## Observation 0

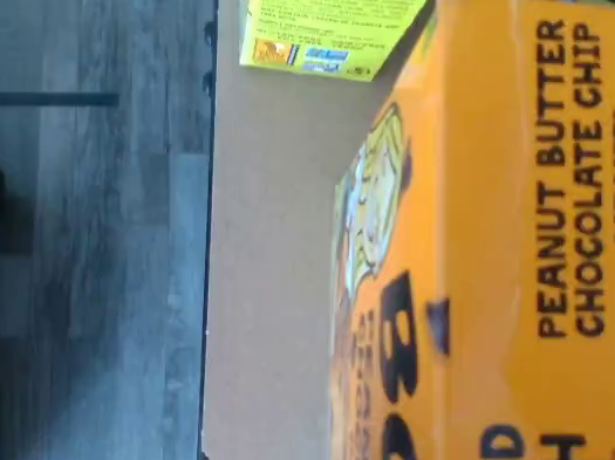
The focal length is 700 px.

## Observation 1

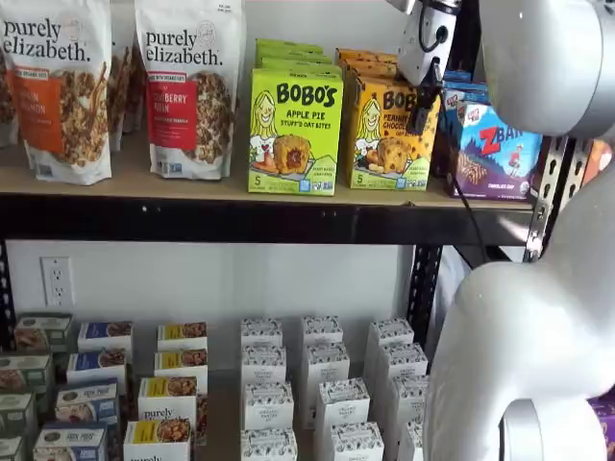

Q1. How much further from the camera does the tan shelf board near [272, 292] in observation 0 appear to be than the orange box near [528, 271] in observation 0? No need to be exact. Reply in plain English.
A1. Close to 14 centimetres.

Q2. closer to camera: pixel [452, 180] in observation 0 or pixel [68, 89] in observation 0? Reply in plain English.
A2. Pixel [452, 180] in observation 0.

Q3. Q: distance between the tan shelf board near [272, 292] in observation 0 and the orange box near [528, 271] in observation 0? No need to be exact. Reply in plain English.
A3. Estimated: 15 centimetres.

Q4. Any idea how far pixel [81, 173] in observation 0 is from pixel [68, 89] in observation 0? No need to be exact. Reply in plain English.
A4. About 12 centimetres, straight-line.

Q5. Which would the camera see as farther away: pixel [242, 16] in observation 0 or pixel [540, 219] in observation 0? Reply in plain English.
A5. I think pixel [242, 16] in observation 0.

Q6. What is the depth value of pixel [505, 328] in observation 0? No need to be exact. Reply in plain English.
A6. Somewhere near 10 centimetres.

